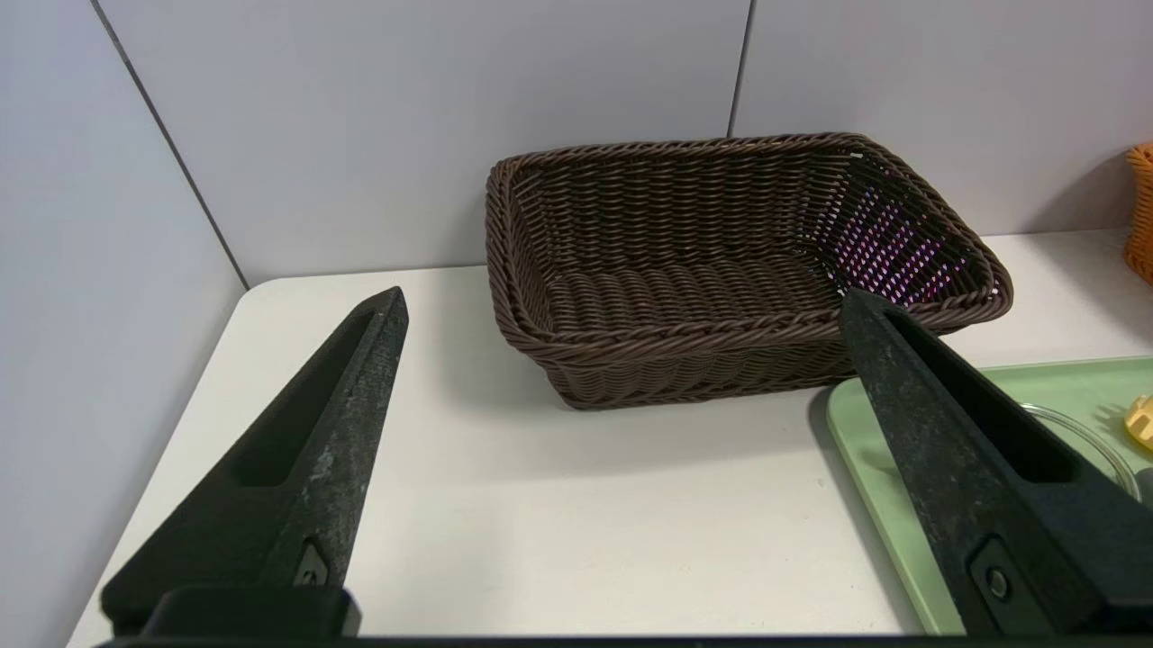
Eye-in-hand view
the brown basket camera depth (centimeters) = 48
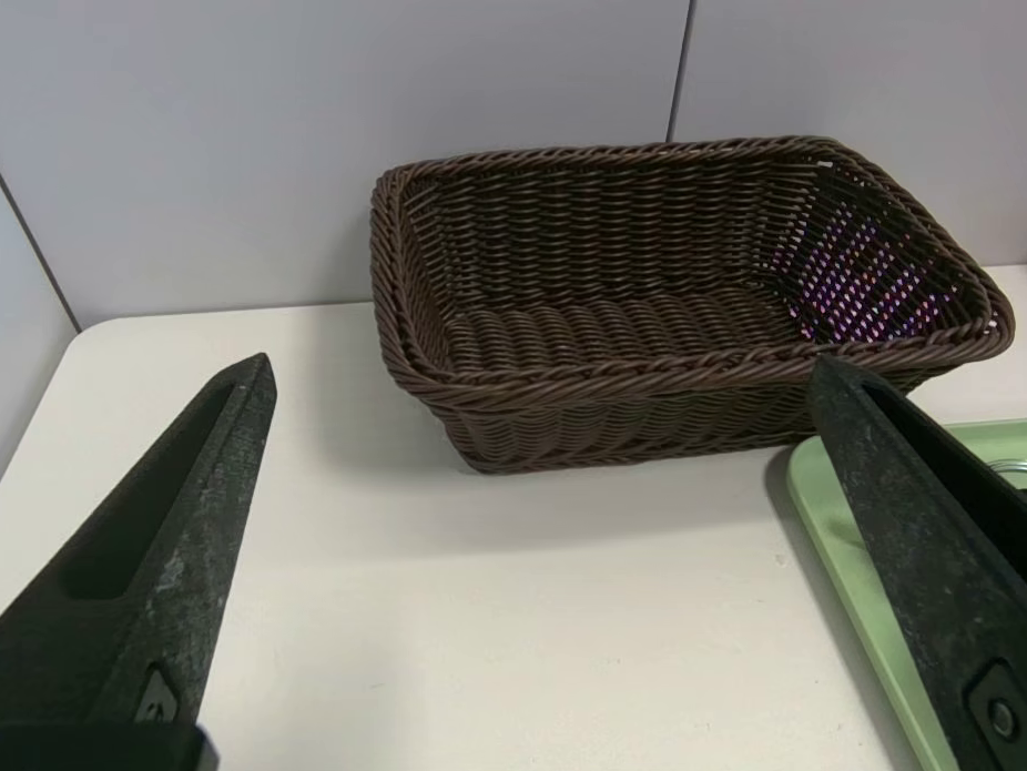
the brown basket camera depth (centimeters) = 48
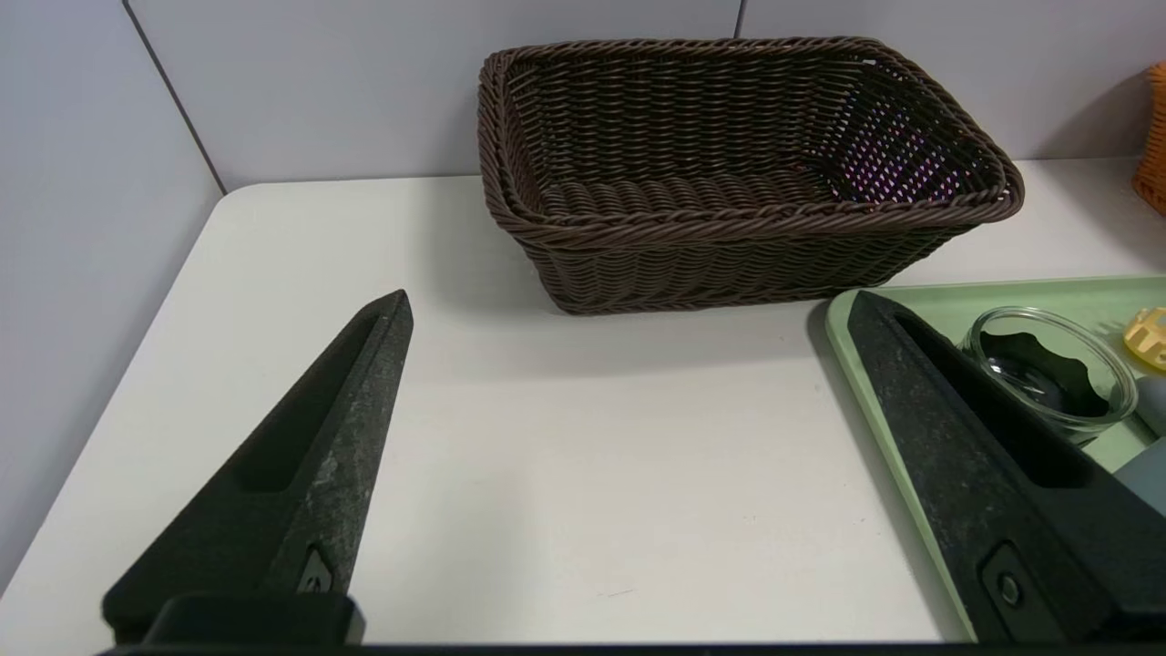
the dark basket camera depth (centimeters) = 47
